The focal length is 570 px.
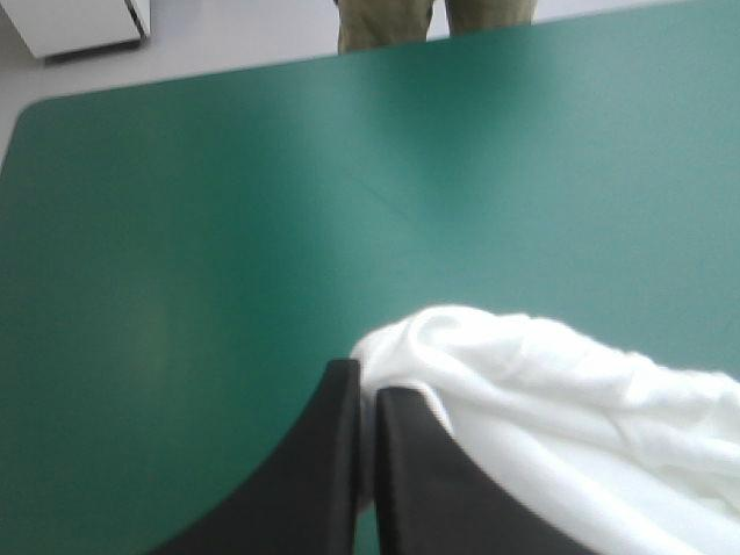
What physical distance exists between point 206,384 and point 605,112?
1.545ft

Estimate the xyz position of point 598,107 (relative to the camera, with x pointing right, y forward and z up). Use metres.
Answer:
(0.238, 0.597, 0.178)

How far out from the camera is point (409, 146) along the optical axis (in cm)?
58.6

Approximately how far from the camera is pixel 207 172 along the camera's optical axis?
58.8 cm

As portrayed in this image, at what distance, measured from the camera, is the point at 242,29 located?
80.21 inches

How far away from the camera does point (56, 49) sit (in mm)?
1977

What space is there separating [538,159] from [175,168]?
0.369 m

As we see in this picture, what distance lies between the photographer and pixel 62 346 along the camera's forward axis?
0.488 meters

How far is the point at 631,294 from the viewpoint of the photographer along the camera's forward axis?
47.2cm

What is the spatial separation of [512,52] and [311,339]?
423 mm

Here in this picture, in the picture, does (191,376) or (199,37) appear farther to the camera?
(199,37)

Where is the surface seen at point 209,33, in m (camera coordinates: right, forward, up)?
(-0.577, 2.040, 0.883)

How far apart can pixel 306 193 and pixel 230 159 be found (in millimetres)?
98

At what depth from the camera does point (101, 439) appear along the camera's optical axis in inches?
17.37

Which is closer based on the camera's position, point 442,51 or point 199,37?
point 442,51

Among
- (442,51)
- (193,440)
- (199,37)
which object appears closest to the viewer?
(193,440)

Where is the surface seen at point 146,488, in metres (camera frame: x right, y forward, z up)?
(-0.159, 0.419, -0.150)

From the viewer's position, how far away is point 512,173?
0.554m

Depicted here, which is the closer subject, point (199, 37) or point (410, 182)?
point (410, 182)

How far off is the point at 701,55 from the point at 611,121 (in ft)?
0.499

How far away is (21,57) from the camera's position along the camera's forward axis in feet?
6.726

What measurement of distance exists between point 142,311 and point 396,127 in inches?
12.31

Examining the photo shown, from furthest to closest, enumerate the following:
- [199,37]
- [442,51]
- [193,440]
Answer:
1. [199,37]
2. [442,51]
3. [193,440]
